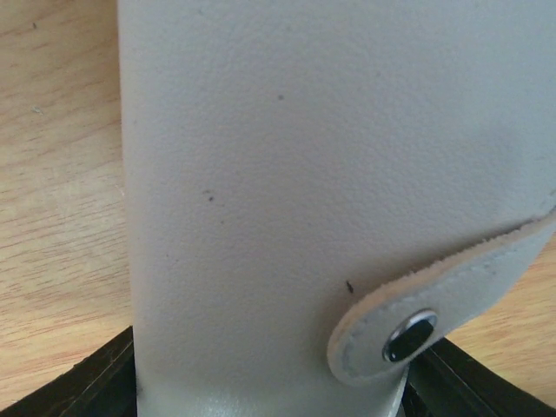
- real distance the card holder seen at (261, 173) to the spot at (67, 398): 47 mm
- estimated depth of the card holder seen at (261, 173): 49 mm
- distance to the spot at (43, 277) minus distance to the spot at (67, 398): 28 mm
